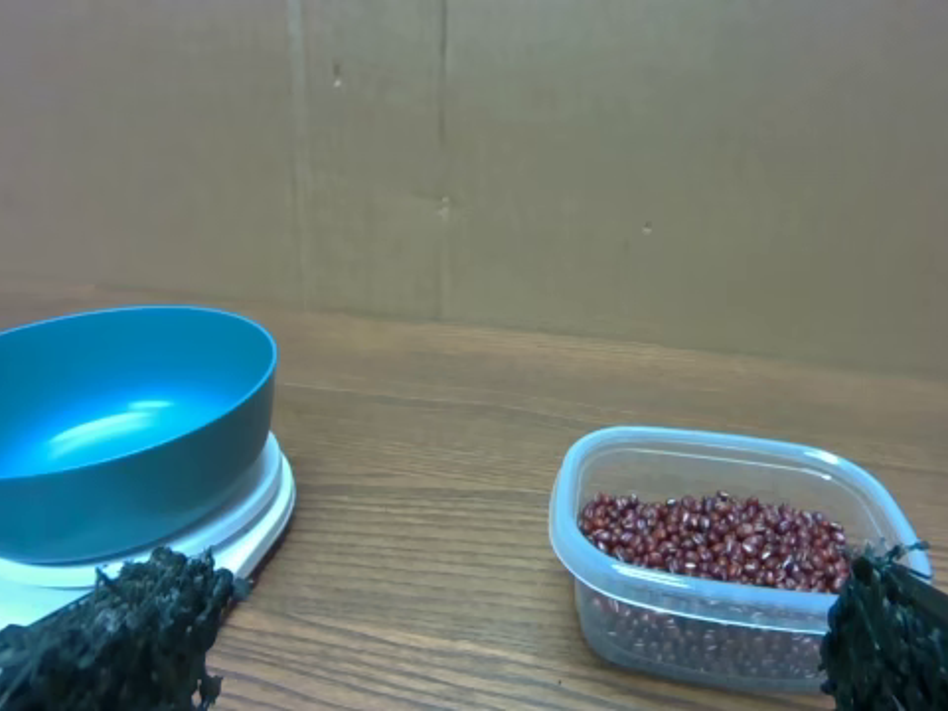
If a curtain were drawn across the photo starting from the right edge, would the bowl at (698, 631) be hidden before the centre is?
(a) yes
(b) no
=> (a) yes
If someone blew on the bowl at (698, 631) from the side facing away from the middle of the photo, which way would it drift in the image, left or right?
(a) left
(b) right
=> (a) left
